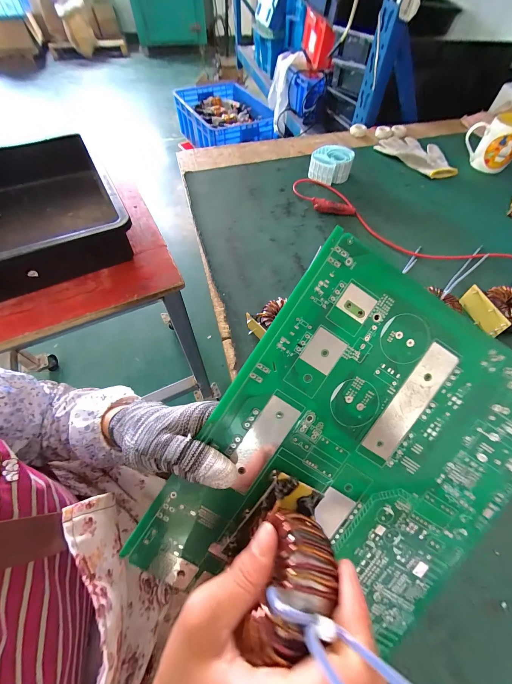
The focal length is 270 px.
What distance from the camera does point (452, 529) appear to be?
0.203 m

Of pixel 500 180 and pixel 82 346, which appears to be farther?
pixel 82 346

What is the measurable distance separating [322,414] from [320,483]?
0.174ft

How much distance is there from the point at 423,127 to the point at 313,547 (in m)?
1.082

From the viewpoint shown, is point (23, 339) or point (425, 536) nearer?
point (425, 536)

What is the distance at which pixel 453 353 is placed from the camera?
189 millimetres

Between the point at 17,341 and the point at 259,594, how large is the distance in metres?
0.452

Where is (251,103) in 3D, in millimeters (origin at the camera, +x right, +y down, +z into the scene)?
(-27, -1368, 1530)

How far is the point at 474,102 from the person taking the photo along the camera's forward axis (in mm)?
992

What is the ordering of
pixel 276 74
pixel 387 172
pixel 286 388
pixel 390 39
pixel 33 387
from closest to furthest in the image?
pixel 286 388 → pixel 33 387 → pixel 387 172 → pixel 390 39 → pixel 276 74

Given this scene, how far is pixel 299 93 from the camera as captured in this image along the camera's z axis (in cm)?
126.7

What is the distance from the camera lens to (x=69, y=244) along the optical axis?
1.259ft

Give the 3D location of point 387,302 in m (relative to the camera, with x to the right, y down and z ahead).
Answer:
(0.091, -0.028, 0.184)

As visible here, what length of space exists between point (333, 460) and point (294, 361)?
79 mm

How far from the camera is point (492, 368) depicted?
0.192 meters

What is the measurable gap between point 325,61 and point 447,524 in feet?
5.322

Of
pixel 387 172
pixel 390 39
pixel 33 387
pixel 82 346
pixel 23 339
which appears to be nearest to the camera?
pixel 33 387

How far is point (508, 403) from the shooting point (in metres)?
0.195

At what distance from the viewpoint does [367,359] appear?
0.188 meters

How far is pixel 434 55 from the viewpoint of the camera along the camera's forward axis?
87.1cm

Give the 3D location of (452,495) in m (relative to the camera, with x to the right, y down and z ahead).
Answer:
(0.148, 0.116, 0.200)

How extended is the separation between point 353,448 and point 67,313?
43.4cm

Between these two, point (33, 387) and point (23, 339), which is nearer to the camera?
point (33, 387)
